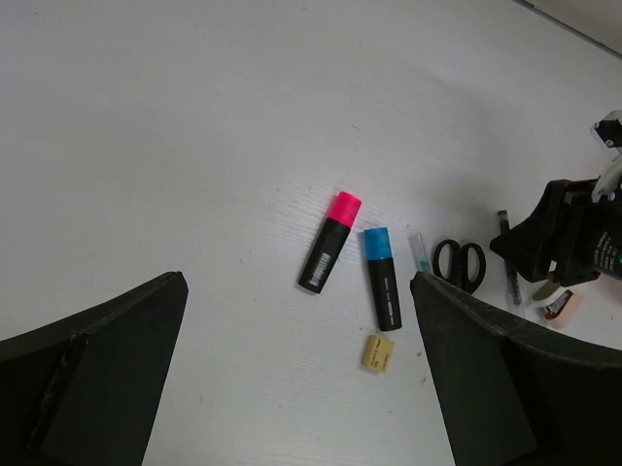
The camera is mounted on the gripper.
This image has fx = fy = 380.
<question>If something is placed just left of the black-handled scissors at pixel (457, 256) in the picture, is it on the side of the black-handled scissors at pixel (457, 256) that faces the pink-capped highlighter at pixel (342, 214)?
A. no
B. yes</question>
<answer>B</answer>
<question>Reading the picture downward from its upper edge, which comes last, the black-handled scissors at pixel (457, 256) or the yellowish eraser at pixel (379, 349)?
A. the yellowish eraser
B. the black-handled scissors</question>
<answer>A</answer>
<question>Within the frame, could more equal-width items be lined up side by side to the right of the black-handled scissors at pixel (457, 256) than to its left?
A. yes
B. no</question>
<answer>B</answer>
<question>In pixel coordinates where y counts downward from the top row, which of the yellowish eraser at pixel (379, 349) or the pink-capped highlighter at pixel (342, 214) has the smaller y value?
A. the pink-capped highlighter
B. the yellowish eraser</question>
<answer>A</answer>
